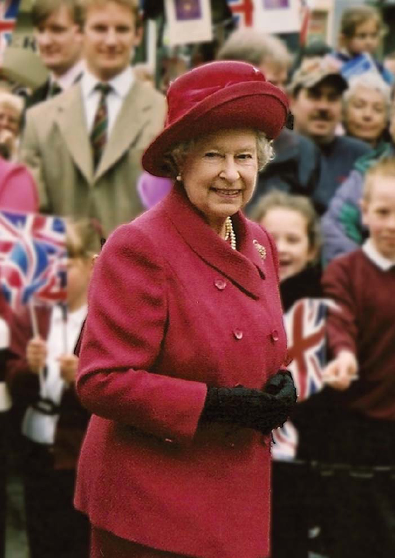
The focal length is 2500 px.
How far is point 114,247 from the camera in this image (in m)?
5.53

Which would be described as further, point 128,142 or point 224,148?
point 128,142

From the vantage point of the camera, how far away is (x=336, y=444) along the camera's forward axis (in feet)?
33.7

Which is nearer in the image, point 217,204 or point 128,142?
point 217,204

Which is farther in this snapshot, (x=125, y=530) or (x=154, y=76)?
(x=154, y=76)

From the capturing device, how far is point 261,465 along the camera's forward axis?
5.84 meters

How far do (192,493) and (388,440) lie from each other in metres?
4.65

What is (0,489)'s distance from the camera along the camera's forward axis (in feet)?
32.6

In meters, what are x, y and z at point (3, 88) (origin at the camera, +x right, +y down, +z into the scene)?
(-0.80, -0.78, 10.31)

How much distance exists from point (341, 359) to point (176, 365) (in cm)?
449

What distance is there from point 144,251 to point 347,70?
5215mm

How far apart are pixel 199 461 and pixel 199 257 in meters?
0.46

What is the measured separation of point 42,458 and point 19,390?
0.34 metres

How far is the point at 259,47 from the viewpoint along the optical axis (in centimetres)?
1024

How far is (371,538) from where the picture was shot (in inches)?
409

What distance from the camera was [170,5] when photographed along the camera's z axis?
10.2 m

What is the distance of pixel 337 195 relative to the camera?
10.4m

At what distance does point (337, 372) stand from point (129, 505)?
443 cm

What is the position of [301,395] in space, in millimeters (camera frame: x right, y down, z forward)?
(425, 476, 10172)

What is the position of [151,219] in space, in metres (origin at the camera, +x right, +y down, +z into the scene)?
(-0.10, -0.14, 5.69)

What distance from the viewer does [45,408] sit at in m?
10.1
